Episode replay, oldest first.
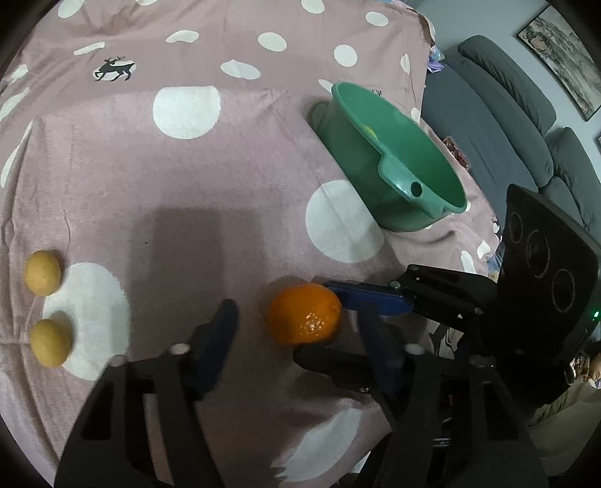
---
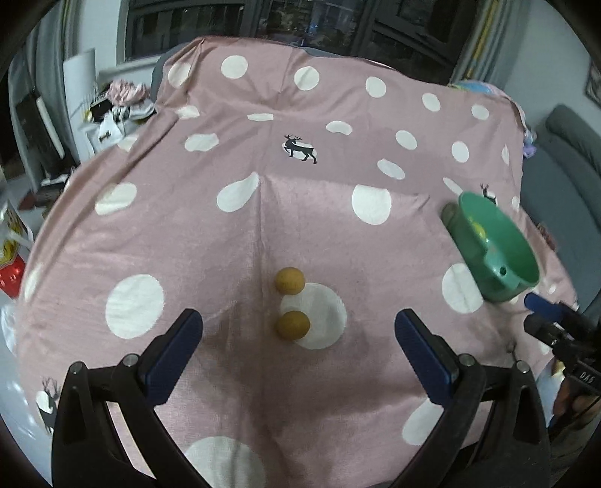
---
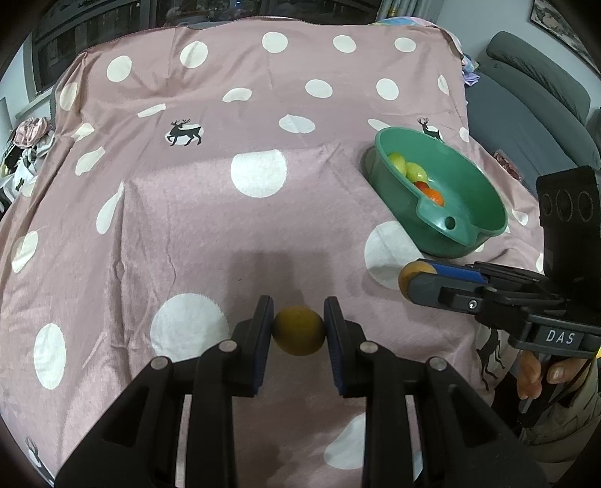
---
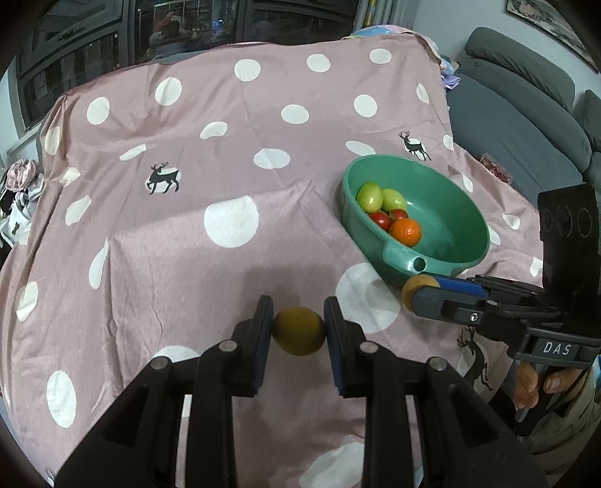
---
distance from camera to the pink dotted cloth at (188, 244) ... 25.2 centimeters
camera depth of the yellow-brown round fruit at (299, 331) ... 10.5 centimeters
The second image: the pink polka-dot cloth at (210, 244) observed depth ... 24.2 centimeters
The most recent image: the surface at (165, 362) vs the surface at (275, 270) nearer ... the surface at (165, 362)
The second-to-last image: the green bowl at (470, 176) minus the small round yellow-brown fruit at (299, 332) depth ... 18.4 centimeters
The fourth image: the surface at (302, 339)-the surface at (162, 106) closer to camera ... the surface at (302, 339)
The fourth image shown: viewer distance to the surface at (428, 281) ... 12.9 centimeters
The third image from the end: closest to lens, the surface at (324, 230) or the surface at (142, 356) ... the surface at (142, 356)
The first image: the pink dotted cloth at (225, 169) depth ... 17.6 centimeters
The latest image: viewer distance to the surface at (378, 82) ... 51.3 centimeters
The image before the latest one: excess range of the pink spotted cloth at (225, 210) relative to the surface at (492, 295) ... 15.2 centimeters
